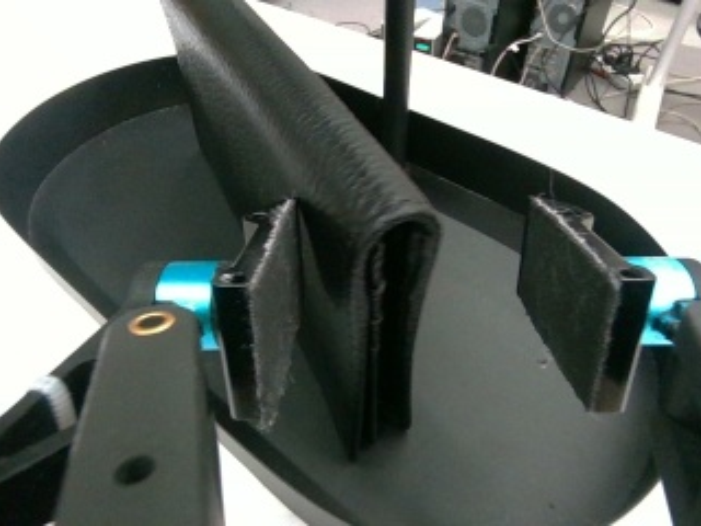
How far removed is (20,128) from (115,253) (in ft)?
0.260

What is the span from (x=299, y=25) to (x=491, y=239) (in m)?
0.274

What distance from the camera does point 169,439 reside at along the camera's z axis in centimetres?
5.3

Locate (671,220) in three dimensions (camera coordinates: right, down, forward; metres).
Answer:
(0.150, -0.020, 0.213)

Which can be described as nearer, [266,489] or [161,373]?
[161,373]

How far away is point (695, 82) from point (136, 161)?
193.6cm

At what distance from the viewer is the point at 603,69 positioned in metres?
1.604

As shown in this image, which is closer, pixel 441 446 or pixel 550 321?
pixel 550 321

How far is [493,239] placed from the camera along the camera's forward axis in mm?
206

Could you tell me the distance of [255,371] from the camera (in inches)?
3.06

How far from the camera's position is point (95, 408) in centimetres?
5.7

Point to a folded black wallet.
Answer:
(329, 163)

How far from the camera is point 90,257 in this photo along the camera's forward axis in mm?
206

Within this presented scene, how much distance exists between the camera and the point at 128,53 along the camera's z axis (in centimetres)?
34.6

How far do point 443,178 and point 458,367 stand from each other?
10.1 cm

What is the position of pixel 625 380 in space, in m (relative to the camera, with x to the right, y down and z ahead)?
(0.047, 0.020, 0.079)

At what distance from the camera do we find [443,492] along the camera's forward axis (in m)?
0.136

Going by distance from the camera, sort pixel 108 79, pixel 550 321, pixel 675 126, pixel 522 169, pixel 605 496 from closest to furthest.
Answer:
pixel 550 321
pixel 605 496
pixel 522 169
pixel 108 79
pixel 675 126
